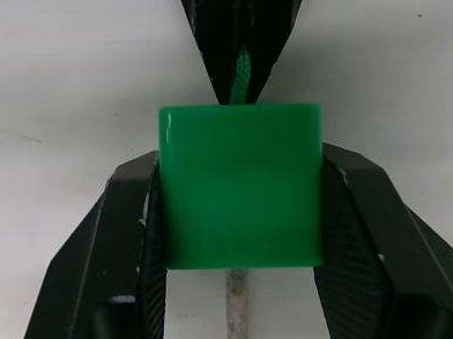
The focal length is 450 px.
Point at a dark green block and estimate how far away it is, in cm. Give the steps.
Pixel: (239, 165)
Opposite edges: (240, 105), (240, 266)
Size in the image = 266 - 105 = 161 px
Actual size ~ 2.8 cm
Depth = focal length * actual size / size in the image = 450 * 2.8 / 161 = 7.8 cm
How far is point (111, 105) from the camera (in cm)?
10.3
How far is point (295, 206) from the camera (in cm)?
7.8
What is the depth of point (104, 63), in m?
0.104
